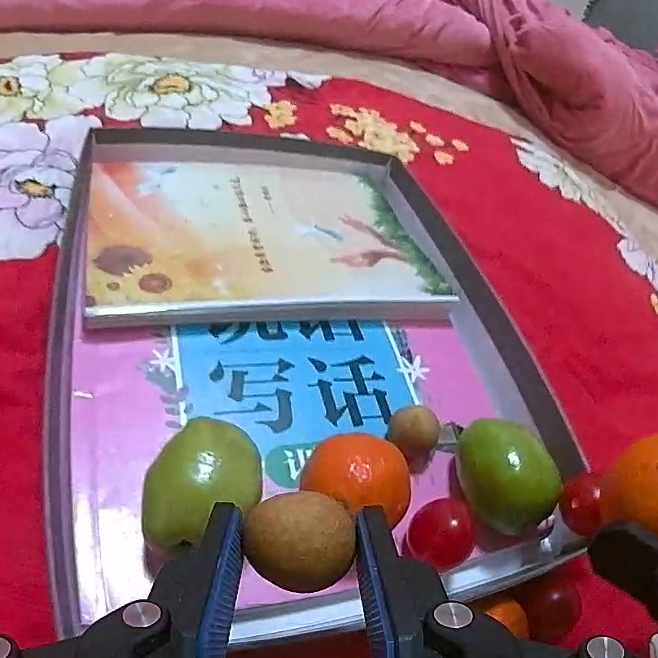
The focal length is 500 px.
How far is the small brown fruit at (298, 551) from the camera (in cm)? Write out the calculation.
True span ≈ 2.4 cm
Edge pixels: (298, 491), (298, 592)
Span in the image = 592 - 491 = 101 px
Depth = focal length * true span / span in the image = 500 * 2.4 / 101 = 11.9 cm
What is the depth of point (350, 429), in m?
0.224
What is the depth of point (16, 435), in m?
0.182
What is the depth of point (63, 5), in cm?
43.9
